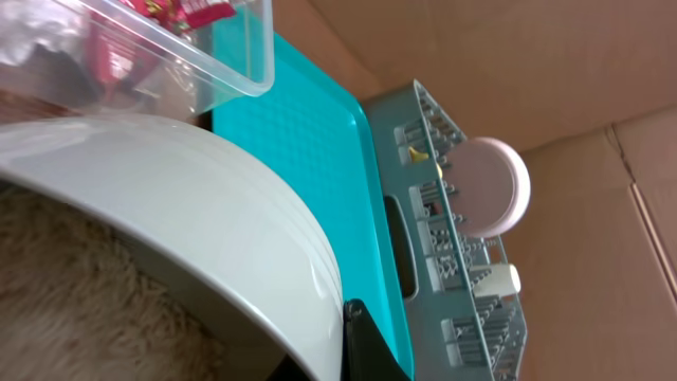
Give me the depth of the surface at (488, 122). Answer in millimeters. ~921 millimeters
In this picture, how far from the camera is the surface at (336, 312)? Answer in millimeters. ~81 millimeters
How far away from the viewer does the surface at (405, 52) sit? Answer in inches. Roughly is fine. ~26 inches
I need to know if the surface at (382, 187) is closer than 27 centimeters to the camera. nope
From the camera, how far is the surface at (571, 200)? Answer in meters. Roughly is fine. ~1.05 meters
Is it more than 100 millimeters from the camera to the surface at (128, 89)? yep
